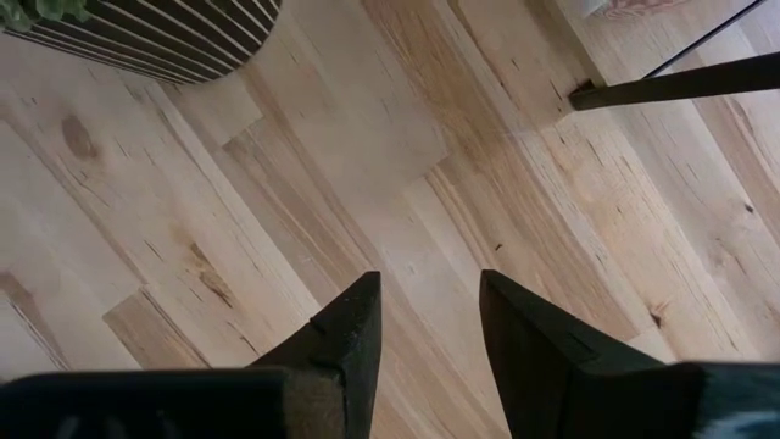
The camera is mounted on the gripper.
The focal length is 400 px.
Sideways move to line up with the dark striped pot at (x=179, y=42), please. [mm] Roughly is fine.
111 millimeters left
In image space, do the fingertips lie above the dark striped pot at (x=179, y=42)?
No
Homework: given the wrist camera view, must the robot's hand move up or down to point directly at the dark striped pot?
Up
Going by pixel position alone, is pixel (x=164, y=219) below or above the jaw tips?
Above
